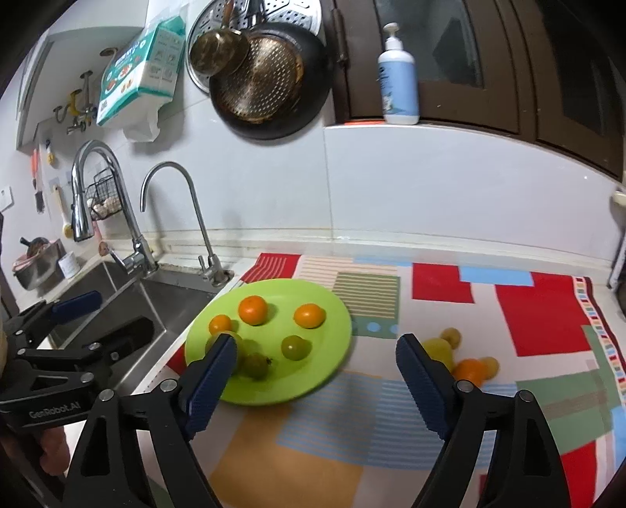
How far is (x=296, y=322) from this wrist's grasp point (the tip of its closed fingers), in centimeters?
18.2

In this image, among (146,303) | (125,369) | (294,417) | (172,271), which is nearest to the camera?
(294,417)

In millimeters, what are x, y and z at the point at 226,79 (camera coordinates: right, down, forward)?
(-151, -317, 289)

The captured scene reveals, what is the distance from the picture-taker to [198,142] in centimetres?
41.7

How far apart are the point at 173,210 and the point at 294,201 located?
0.35 meters

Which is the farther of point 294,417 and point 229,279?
point 229,279

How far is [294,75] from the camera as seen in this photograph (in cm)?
26.9

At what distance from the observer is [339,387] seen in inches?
9.28

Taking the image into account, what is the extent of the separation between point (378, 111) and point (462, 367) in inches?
16.57

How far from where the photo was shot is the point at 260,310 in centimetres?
32.0

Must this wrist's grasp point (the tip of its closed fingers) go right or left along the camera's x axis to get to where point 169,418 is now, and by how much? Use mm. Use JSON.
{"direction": "left", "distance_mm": 47}

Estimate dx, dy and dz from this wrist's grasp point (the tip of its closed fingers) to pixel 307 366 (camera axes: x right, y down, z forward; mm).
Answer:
(-11, 72, 122)

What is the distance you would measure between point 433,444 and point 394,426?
4.5 cm

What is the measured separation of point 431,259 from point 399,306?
0.12 metres

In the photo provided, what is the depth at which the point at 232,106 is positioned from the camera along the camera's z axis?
12.60 inches

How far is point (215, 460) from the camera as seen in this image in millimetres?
162

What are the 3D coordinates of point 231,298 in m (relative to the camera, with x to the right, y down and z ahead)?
(-0.135, 0.048, 0.364)

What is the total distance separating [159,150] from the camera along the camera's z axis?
453 millimetres

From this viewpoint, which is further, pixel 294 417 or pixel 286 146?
pixel 286 146

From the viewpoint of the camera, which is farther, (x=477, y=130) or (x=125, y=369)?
(x=477, y=130)

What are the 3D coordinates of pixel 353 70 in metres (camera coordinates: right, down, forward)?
(0.067, -0.364, 0.327)

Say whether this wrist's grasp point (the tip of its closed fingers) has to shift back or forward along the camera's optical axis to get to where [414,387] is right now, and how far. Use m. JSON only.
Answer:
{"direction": "back", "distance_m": 0.042}

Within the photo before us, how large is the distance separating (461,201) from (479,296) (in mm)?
161

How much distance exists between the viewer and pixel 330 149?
0.36m

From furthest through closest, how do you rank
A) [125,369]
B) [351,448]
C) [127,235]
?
[127,235]
[125,369]
[351,448]

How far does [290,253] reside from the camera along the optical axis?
48.0 cm

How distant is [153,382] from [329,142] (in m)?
0.44
